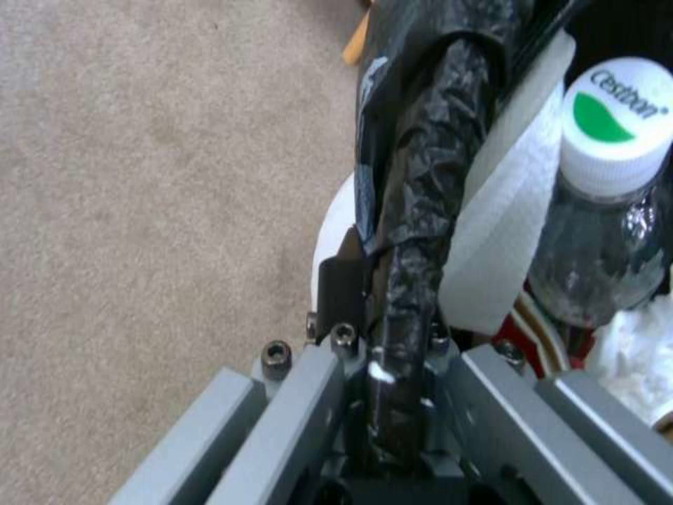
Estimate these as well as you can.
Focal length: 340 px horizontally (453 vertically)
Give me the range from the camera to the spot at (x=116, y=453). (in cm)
Roughly 39.1 cm.

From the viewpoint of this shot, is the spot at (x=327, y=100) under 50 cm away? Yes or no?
no

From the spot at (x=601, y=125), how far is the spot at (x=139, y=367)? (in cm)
48.1 cm or so.

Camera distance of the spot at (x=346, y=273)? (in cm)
Roughly 11.6 cm.

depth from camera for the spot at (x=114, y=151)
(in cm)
That's 51.0 cm.

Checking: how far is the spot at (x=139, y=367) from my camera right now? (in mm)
About 428 mm from the camera.

